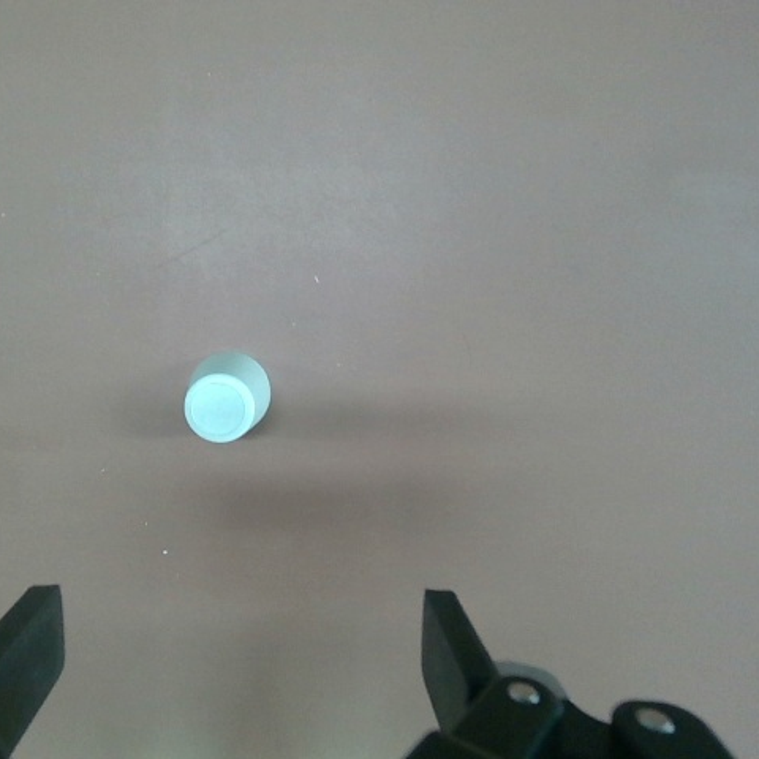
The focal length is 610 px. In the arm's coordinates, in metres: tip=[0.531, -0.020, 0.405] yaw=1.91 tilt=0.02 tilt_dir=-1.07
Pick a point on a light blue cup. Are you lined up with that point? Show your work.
Light blue cup: pixel (228, 396)
Where the gripper would land: (282, 394)
Gap right in the image ≈ -0.040 m
Gap up in the image ≈ 0.011 m
Image right, in the arm's axes = (cos(yaw), sin(yaw)) = (cos(1.91), sin(1.91)) = (-0.333, 0.943)
Image up, in the arm's axes = (-sin(yaw), cos(yaw)) = (-0.943, -0.333)
Move = gap right * image right + gap up * image up = -0.040 * (-0.333, 0.943) + 0.011 * (-0.943, -0.333) = (0.003, -0.041) m
New position = tip + move = (0.531, -0.020) + (0.003, -0.041) = (0.534, -0.061) m
Length of the move = sqrt(0.003^2 + (-0.041)^2) = 0.041 m
Lined up (within 0.02 m)? 0.041 >= 0.02, so no
